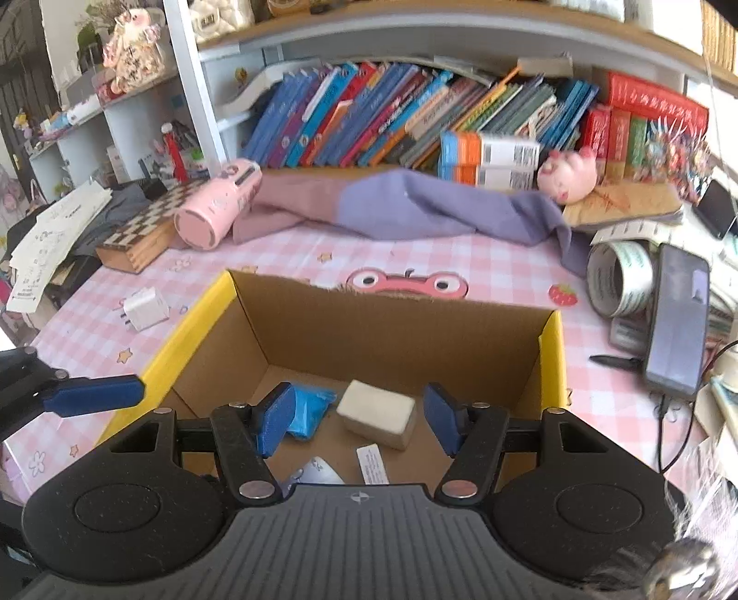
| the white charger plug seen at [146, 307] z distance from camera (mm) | 381 |
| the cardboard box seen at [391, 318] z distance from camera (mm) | 230 |
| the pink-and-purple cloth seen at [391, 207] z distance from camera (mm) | 456 |
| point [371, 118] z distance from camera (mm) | 516 |
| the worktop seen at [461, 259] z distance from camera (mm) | 424 |
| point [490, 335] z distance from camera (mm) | 212 |
